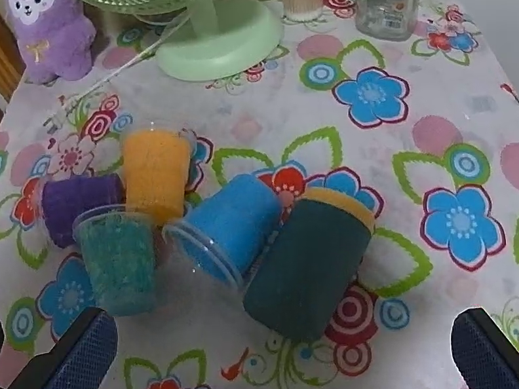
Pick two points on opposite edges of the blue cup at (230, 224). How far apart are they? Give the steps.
Real size: about 6.1 cm
Edges: (208, 197), (257, 257)
Size in the image = sqrt((257 - 208)^2 + (257 - 197)^2) = 77 px
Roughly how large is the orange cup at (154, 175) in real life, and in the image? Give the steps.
Real size: about 8.4 cm
Edges: (152, 222), (158, 129)
Size in the image = sqrt((158 - 152)^2 + (222 - 129)^2) = 93 px
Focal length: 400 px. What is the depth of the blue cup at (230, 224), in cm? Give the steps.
Distance from the camera = focal length * real size / size in the image = 400 * 6.1 / 77 = 31.7 cm
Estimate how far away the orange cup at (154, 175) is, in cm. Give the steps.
Distance from the camera = focal length * real size / size in the image = 400 * 8.4 / 93 = 36.1 cm
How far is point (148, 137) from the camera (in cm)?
34.6
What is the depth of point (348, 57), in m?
0.467
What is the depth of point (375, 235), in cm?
34.3
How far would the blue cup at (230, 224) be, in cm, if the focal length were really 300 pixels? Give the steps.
Distance from the camera = focal length * real size / size in the image = 300 * 6.1 / 77 = 23.8 cm
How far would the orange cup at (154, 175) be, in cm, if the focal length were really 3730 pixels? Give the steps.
Distance from the camera = focal length * real size / size in the image = 3730 * 8.4 / 93 = 336.9 cm
